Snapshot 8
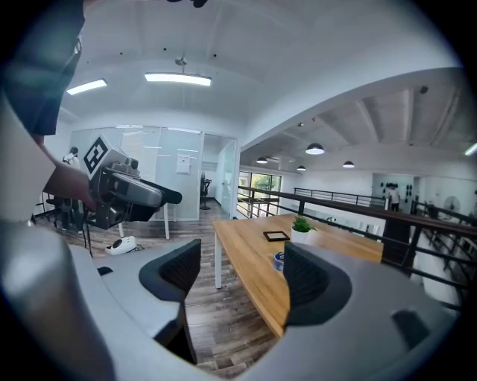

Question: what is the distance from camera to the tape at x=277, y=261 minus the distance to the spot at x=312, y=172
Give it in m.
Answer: -5.72 meters

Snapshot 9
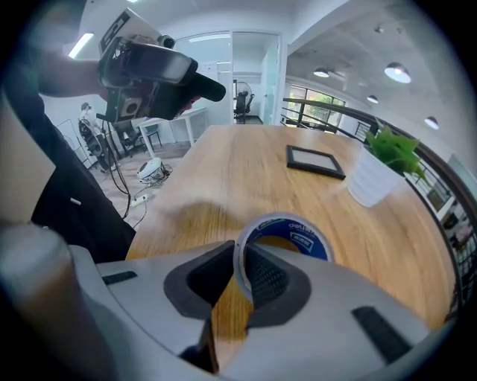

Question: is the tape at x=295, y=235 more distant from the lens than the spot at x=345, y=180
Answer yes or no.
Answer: No

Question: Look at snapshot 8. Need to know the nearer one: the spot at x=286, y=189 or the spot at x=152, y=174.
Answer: The spot at x=152, y=174

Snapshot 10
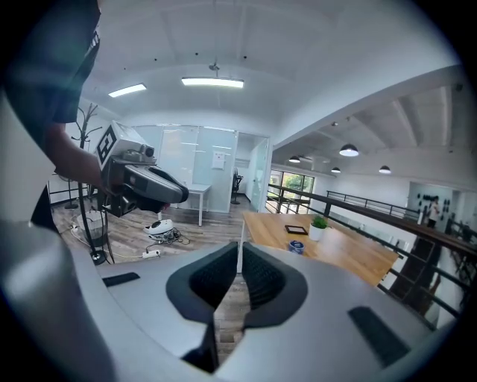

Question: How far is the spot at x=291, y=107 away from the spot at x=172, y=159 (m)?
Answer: 3.36 meters

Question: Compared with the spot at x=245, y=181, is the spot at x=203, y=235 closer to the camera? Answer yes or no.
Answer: Yes

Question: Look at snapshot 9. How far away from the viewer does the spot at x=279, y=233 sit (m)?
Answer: 0.13 meters

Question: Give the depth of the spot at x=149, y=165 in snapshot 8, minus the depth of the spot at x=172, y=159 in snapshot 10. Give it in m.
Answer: -0.56 meters

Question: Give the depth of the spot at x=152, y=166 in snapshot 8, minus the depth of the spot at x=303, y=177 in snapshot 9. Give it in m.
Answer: 2.08 meters

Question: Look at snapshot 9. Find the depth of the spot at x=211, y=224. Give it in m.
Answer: 0.15 meters

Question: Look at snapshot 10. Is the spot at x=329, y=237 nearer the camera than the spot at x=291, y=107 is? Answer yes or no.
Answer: Yes

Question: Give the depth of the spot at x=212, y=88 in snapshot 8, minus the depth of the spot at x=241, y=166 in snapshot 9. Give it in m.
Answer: 1.88 meters

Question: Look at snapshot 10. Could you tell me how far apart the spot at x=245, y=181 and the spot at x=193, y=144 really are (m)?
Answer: 3.00 meters

